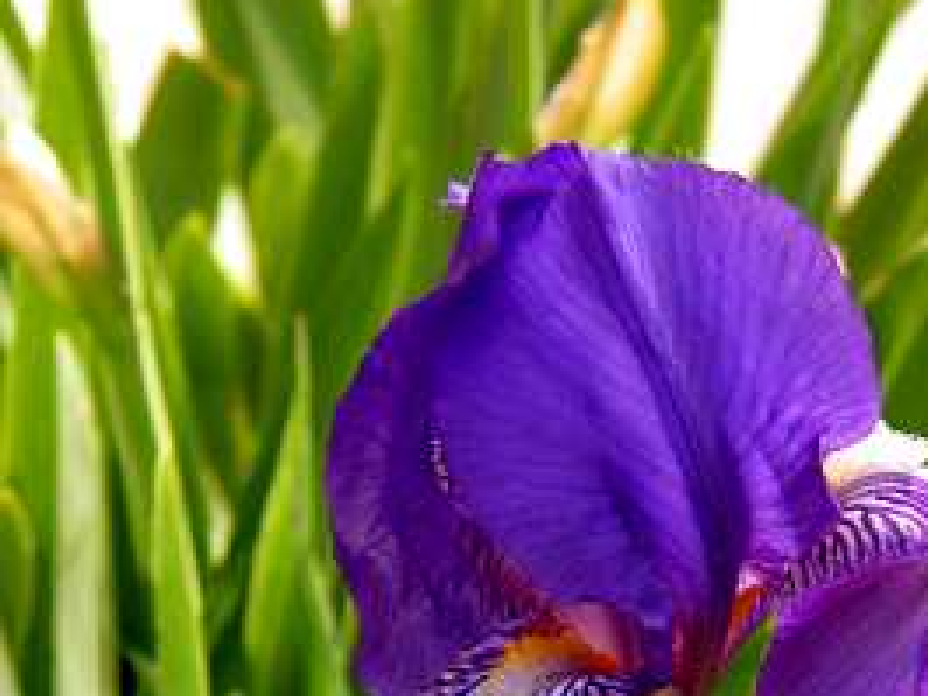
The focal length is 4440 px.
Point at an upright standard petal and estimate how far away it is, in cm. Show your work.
Location: (649, 386)
Opposite edges: (579, 148), (712, 666)
Span in the image = √((712 - 579)² + (666 - 148)²) = 535 px
True span ≈ 7.1 cm
Distance = focal length × true span / span in the image = 4440 × 7.1 / 535 = 58.9 cm
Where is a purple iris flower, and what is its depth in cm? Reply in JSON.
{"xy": [632, 533], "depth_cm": 59.1}
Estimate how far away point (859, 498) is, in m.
0.614
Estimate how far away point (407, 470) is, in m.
0.609
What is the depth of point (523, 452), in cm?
59.1
